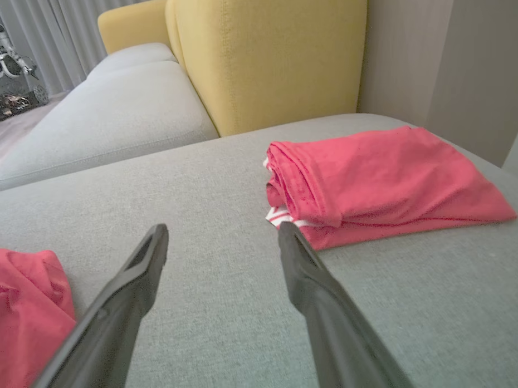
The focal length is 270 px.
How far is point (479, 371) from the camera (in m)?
0.157
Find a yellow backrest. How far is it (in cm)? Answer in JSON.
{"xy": [269, 49], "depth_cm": 50.5}
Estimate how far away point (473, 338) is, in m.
0.170
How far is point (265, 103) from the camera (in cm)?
56.3
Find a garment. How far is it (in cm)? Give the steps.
Pixel: (376, 183)
Endpoints: (268, 199), (480, 173)
Span in pixels = √((480 - 268)² + (199 - 173)²) = 214 px
Actual span ≈ 19.8 cm
Depth = focal length · actual span / span in pixels = 270 · 19.8 / 214 = 25.0 cm
